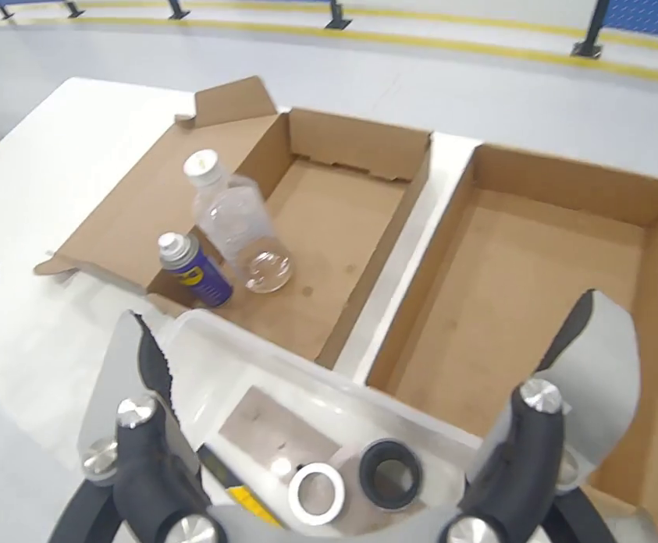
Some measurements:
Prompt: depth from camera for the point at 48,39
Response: approximately 3.6 meters

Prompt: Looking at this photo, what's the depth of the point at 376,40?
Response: approximately 2.3 meters

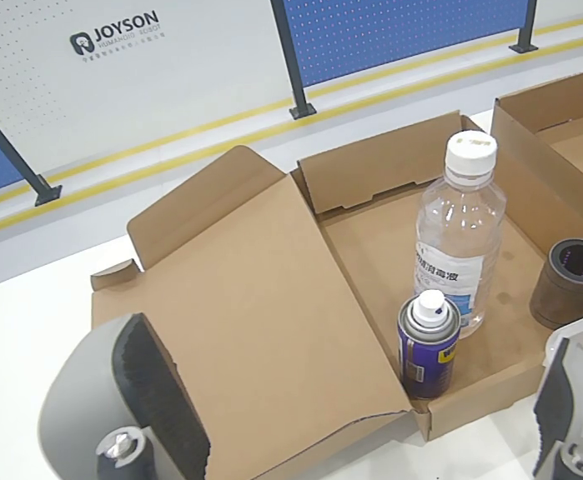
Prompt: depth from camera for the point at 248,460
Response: approximately 0.3 meters

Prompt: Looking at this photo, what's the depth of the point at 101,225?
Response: approximately 2.1 meters

